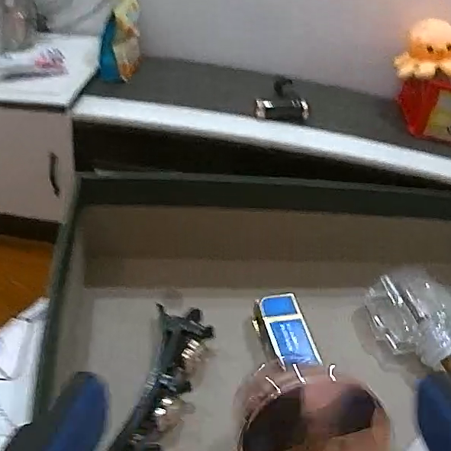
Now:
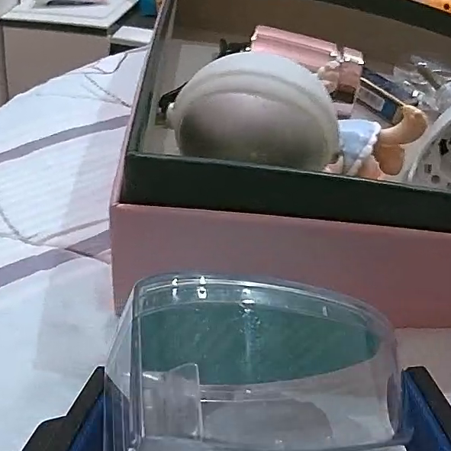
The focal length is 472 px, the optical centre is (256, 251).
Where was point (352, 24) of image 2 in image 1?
[313, 231]
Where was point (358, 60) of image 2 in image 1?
hidden
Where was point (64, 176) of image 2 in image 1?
out of view
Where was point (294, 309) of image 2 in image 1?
out of view
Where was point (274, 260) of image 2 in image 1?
out of view
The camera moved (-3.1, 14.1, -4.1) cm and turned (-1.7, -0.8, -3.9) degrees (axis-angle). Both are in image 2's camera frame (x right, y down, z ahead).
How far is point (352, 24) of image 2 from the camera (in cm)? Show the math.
Same point in image 1: (313, 231)
Lens distortion: too large to triangulate
Depth: about 29.4 cm
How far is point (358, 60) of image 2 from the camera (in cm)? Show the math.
Same point in image 1: hidden, so can't triangulate
Depth: about 19.6 cm
